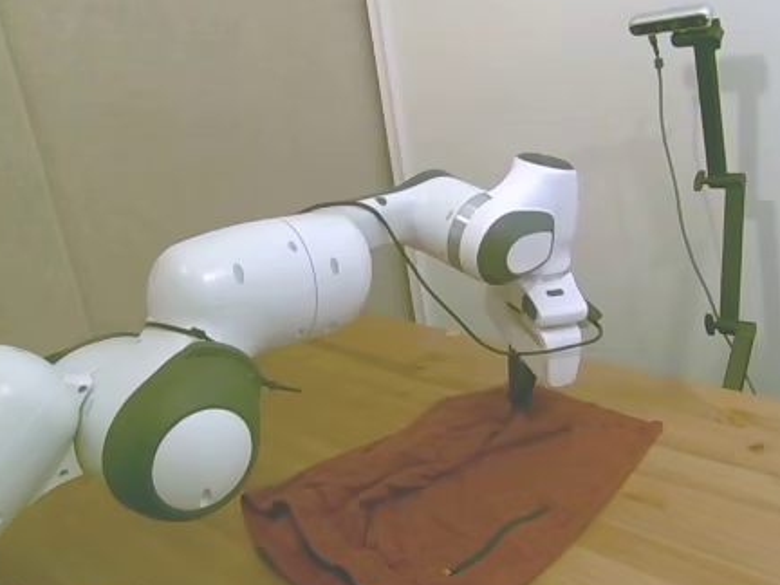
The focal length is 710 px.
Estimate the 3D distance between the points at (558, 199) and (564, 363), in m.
0.189
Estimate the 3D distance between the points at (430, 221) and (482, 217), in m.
0.070
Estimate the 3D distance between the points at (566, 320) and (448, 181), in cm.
20.6
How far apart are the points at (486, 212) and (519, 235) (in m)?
0.042
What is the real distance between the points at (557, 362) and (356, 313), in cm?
29.2
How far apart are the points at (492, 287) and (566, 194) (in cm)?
21.7
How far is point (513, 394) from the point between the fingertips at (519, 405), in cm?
2.3
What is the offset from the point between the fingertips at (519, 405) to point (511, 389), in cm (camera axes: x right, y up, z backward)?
-1.0, 2.4, 0.8
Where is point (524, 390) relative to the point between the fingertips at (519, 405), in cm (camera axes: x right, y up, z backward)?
0.4, 2.5, 2.5
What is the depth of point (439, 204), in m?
0.781
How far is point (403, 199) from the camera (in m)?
0.790
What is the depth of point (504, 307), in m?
0.922
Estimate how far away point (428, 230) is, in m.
0.786
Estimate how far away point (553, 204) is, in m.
0.784
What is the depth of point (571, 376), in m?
0.820
